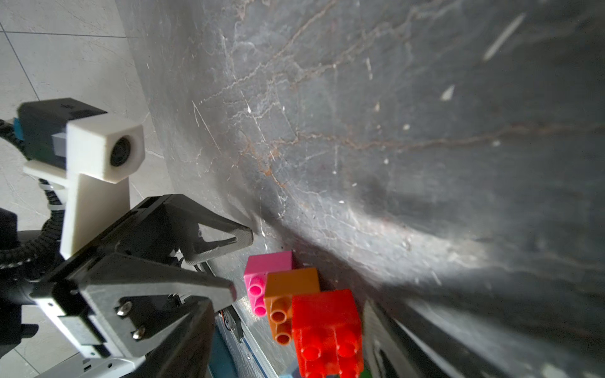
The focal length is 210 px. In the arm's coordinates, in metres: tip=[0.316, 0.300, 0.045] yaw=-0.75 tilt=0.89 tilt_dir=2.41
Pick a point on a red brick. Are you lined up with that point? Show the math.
Red brick: at (326, 326)
Where the gripper would land, going straight down: (342, 271)
Gap right in the picture ≈ 0.011 m (measured in the arm's xy plane; from this camera angle, the point appears left of the landing spot)
Gap up in the picture ≈ -0.010 m
Picture right, in the arm's axes = (cos(yaw), sin(yaw)) = (cos(-0.75), sin(-0.75)) = (0.732, -0.682)
Picture up, in the arm's axes = (-sin(yaw), cos(yaw)) = (0.682, 0.732)
Move = gap right × picture right + gap up × picture up = 0.011 × (0.732, -0.682) + (-0.010) × (0.682, 0.732) = (0.001, -0.015) m
New position = tip + move = (0.316, 0.300) + (0.001, -0.015) = (0.317, 0.285) m
Distance to move = √(0.001² + (-0.015)²) = 0.015 m
Lined up (within 0.02 m)? 0.015 < 0.02, so yes
